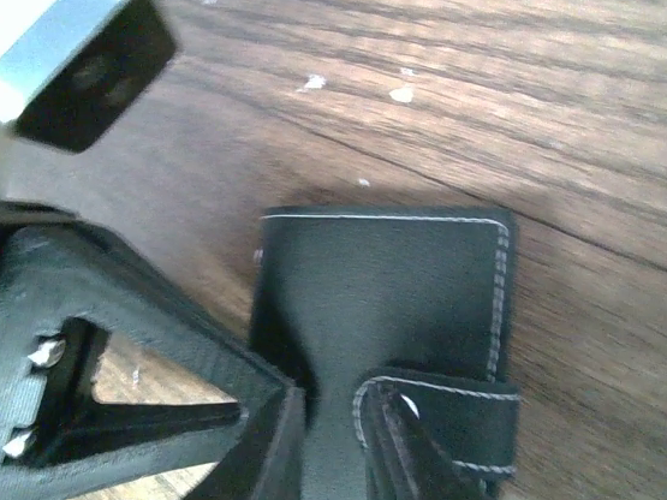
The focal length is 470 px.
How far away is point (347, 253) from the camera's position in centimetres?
13.0

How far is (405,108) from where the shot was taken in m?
0.149

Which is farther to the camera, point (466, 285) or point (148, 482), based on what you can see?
point (148, 482)

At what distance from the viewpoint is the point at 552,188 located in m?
0.128

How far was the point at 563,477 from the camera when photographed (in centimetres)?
11.9

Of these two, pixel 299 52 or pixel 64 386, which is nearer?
pixel 64 386

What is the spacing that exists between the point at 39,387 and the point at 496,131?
13.5 centimetres

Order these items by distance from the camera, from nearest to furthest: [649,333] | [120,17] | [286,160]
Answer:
[120,17] < [649,333] < [286,160]

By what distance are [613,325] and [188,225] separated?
0.473 ft

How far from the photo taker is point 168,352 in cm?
11.1

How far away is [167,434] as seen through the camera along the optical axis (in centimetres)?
11.7

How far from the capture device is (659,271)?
116 millimetres

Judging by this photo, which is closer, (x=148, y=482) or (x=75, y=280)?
(x=75, y=280)

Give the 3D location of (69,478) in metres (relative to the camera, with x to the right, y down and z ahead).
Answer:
(-0.061, 0.053, 0.107)

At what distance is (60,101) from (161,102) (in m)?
0.101

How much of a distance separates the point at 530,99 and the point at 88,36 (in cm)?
11.3

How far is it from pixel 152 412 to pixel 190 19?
0.157m

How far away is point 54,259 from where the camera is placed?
0.098 meters

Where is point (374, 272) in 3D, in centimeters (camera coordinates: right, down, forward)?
(1.1, 0.6, 12.5)

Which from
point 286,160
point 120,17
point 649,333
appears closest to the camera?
point 120,17

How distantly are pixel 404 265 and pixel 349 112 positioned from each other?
0.063 m

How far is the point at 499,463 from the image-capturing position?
0.342 feet

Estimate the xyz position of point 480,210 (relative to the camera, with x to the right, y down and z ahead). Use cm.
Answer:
(3.5, -0.9, 11.3)
